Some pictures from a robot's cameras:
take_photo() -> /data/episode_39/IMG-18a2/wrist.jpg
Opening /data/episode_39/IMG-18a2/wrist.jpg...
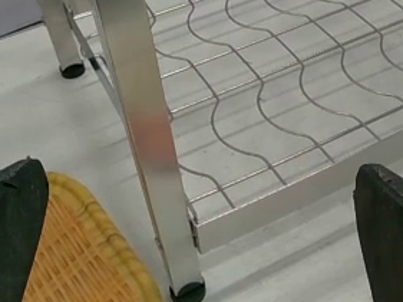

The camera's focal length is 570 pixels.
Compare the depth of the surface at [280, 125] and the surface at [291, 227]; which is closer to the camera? surface at [291, 227]
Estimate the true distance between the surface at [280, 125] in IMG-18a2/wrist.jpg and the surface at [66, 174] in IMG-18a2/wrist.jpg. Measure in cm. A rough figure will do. 18
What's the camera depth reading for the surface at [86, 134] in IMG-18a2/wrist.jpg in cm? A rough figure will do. 48
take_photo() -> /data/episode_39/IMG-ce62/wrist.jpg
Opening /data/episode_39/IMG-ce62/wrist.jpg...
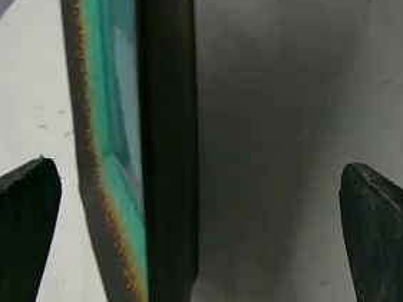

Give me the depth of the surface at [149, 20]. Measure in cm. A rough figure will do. 12
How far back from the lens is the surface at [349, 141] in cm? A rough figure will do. 22
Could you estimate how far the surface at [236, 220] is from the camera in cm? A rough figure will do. 25
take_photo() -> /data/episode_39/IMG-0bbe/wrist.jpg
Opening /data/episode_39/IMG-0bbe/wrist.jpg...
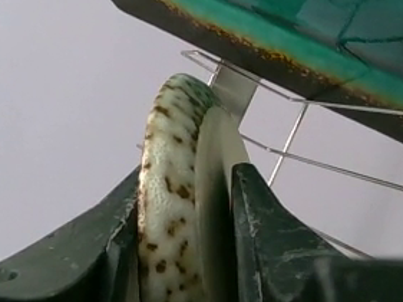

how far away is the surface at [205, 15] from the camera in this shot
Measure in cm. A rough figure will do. 26
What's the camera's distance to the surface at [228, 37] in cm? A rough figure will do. 27
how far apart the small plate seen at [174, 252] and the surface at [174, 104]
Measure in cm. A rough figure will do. 4
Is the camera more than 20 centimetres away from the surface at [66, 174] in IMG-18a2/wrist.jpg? yes
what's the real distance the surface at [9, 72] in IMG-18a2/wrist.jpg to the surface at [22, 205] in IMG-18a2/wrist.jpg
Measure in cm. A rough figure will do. 44
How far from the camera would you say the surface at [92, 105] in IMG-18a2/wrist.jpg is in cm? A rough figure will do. 50
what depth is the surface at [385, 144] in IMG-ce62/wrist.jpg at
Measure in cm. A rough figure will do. 20
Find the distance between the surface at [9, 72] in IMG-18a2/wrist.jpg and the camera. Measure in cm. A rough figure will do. 55
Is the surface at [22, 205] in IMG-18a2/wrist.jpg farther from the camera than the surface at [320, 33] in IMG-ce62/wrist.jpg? no
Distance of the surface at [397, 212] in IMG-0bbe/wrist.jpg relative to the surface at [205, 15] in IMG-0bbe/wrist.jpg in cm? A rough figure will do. 39
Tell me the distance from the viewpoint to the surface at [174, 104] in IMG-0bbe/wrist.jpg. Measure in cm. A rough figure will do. 13
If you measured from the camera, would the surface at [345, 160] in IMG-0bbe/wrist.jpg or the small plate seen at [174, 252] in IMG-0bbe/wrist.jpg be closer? small plate seen at [174, 252] in IMG-0bbe/wrist.jpg
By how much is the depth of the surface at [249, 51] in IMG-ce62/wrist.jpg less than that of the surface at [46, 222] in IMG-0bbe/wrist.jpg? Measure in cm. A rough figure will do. 18
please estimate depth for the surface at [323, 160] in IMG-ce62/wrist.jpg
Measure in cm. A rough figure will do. 22
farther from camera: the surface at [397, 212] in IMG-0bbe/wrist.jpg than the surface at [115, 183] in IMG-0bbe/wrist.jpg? yes
